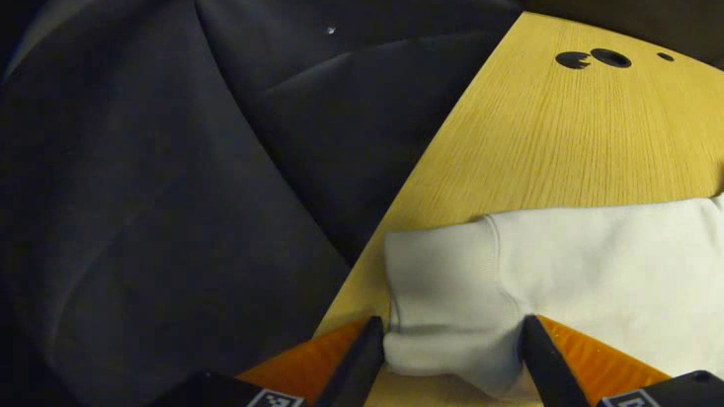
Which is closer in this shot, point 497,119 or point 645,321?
point 645,321

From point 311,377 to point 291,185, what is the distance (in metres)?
0.425

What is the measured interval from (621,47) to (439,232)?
0.436 m

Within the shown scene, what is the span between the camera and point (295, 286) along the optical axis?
0.525 meters

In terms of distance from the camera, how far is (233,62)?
37.3cm

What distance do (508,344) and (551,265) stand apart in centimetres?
5.6

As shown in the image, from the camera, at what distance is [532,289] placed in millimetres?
140

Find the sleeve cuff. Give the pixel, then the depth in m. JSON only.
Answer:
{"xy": [441, 304], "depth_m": 0.144}

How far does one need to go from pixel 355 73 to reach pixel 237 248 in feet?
1.145

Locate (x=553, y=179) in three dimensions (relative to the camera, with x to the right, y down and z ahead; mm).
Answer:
(129, -18, 185)

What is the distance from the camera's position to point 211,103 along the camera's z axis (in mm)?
371

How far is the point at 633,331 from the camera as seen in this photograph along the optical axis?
107 millimetres

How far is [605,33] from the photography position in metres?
0.321

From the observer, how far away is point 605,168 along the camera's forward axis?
0.584ft

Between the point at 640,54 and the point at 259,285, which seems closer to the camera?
the point at 640,54

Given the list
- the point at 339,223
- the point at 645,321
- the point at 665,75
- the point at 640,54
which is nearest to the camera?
the point at 645,321

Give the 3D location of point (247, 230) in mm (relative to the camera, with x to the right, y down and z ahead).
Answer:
(-175, 46, 456)

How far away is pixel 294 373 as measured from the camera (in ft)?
0.335
